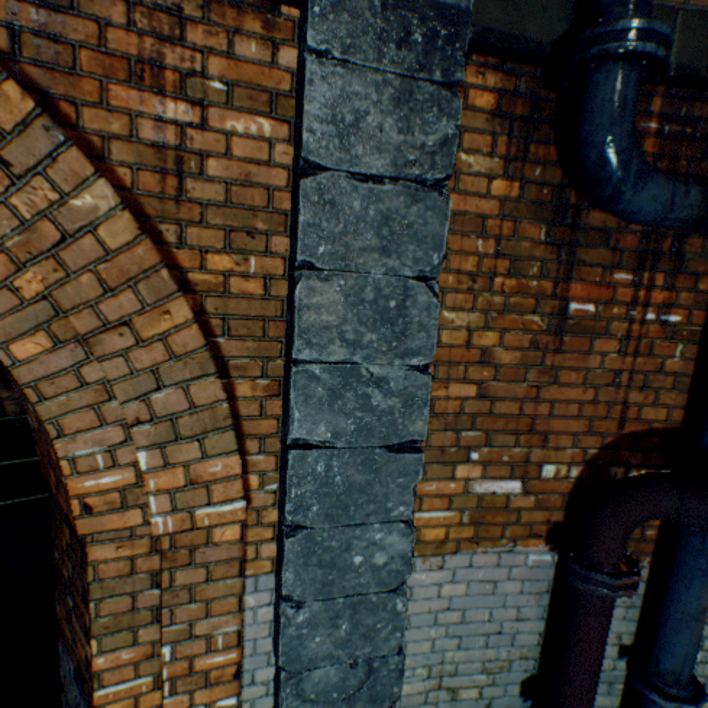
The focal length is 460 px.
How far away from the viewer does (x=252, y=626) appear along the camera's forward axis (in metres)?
2.27

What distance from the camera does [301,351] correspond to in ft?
6.45

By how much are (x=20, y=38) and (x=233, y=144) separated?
734 millimetres

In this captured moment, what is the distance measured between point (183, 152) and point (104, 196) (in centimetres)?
38

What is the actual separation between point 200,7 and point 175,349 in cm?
129

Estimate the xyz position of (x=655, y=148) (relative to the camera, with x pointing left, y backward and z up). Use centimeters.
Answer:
(-151, -245, 102)

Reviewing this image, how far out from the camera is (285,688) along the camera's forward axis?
217 centimetres

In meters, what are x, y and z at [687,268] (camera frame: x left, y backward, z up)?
(-1.77, -2.55, 0.44)

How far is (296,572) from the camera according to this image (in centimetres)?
210

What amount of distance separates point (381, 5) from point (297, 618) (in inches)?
104

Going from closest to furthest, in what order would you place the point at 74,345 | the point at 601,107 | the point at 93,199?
the point at 93,199, the point at 74,345, the point at 601,107

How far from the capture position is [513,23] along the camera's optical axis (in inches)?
84.3

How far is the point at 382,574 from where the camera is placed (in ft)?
7.39

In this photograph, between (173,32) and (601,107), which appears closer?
(173,32)

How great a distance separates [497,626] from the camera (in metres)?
2.71

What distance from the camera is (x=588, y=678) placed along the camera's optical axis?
236cm

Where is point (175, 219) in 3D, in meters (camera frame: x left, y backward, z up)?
(0.72, -1.89, 0.53)

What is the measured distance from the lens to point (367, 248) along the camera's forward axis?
200cm

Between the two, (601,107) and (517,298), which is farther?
(517,298)

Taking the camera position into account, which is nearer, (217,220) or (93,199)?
(93,199)

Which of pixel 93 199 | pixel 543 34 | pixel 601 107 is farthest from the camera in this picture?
pixel 543 34

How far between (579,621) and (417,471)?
1208mm

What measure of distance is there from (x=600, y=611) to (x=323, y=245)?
227 centimetres
